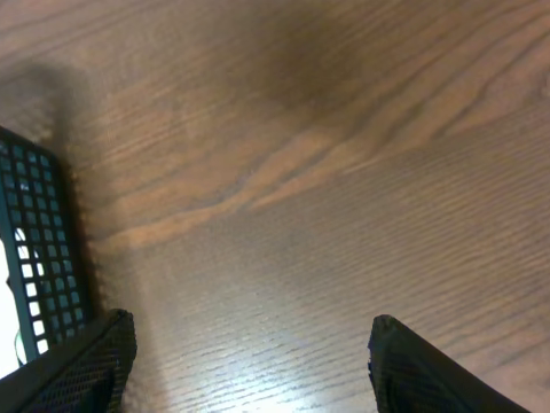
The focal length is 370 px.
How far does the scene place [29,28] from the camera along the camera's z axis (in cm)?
31.9

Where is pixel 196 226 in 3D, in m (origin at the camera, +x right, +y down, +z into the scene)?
(-0.062, 0.016, 0.288)

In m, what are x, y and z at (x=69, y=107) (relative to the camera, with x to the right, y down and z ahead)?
(-0.178, -0.086, 0.309)

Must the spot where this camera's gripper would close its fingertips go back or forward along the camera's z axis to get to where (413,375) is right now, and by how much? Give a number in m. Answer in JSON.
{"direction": "back", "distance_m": 0.022}

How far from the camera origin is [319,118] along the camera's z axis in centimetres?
28.4

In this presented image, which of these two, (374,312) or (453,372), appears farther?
(374,312)

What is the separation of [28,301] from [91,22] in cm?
24.1

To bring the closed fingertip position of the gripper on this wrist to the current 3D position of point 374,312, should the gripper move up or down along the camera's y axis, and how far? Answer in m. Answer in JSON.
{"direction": "down", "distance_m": 0.041}

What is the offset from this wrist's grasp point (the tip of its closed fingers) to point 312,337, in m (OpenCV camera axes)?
(0.033, 0.061, 0.178)

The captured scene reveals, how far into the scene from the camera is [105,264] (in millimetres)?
293

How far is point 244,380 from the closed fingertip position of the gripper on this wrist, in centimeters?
20.4

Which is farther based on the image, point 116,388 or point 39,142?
point 39,142

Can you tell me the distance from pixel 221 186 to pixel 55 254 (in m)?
0.131

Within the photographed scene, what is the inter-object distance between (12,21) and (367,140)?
334mm

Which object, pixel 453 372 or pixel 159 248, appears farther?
pixel 159 248

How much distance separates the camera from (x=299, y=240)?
27.9 cm

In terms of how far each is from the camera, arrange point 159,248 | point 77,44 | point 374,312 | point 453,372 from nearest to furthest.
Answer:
point 453,372 < point 374,312 < point 159,248 < point 77,44

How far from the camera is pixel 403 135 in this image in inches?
10.89

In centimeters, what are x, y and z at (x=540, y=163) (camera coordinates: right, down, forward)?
(18.1, -2.9, 26.5)

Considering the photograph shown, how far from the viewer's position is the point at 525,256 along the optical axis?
26.1 centimetres

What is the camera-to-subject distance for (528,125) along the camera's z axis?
10.56 inches

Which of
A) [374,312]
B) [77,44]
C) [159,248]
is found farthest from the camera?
[77,44]

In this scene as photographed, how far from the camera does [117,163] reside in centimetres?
29.9

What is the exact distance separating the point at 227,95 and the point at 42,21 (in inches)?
7.49

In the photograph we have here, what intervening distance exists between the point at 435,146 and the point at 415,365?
0.763ft

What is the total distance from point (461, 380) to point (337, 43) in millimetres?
272

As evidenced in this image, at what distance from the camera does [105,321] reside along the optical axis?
3.13 inches
